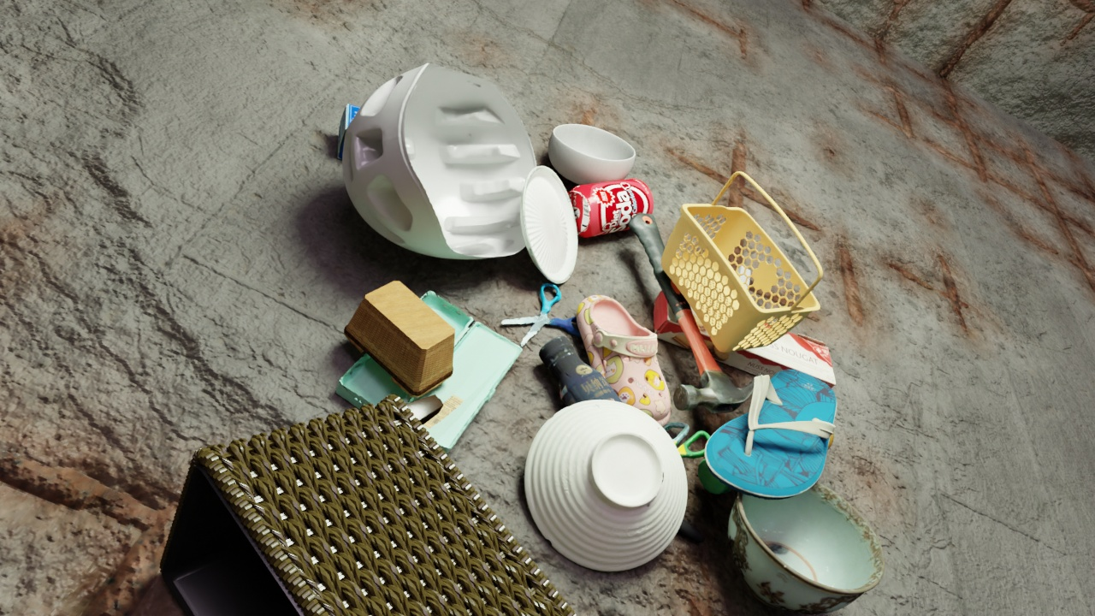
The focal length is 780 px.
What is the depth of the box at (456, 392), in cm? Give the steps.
Edges: (433, 292), (356, 407)
True span ≈ 15.0 cm
Span in pixels = √((433 − 356)² + (407 − 292)²) = 138 px
Distance = focal length × true span ÷ span in pixels = 780 × 15.0 ÷ 138 = 84.8 cm
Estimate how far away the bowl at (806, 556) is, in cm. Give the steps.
Edges: (731, 550), (882, 550)
True span ≈ 15.9 cm
Span in pixels = 882 − 731 = 151 px
Distance = focal length × true span ÷ span in pixels = 780 × 15.9 ÷ 151 = 82.1 cm
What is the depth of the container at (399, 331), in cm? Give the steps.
Edges: (363, 298), (451, 374)
True span ≈ 11.9 cm
Span in pixels = √((451 − 363)² + (374 − 298)²) = 116 px
Distance = focal length × true span ÷ span in pixels = 780 × 11.9 ÷ 116 = 80.0 cm
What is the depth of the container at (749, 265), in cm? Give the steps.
Edges: (686, 203), (777, 339)
True span ≈ 20.6 cm
Span in pixels = √((777 − 686)² + (339 − 203)²) = 164 px
Distance = focal length × true span ÷ span in pixels = 780 × 20.6 ÷ 164 = 98.0 cm
